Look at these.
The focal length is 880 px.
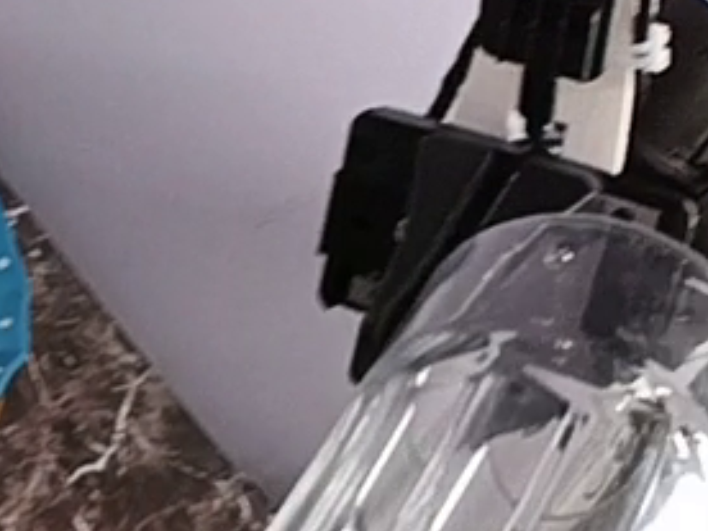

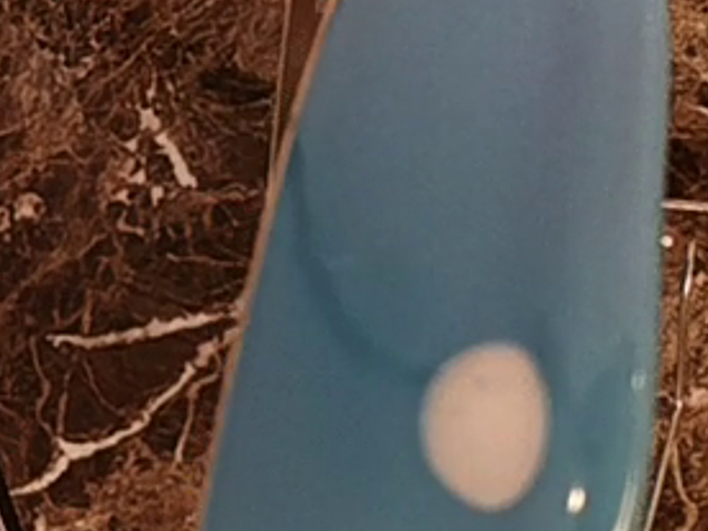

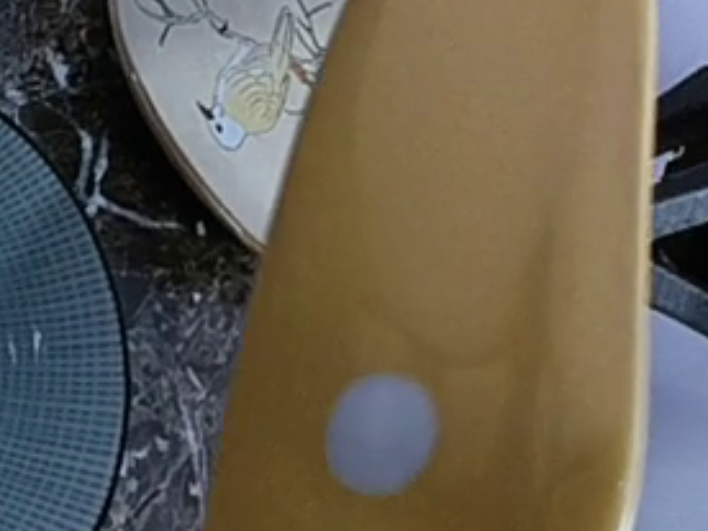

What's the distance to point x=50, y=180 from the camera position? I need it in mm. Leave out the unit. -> 172
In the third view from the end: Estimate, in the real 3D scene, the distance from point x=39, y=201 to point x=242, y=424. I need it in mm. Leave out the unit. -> 284
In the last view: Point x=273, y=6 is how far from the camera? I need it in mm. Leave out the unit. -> 397
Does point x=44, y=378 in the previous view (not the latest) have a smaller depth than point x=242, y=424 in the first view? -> Yes
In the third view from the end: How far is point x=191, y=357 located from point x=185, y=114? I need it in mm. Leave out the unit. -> 225
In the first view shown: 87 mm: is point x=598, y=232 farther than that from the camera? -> Yes
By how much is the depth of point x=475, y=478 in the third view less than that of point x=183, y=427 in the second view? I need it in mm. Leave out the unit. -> 269
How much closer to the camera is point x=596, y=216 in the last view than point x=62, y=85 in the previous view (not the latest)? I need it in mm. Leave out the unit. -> 287
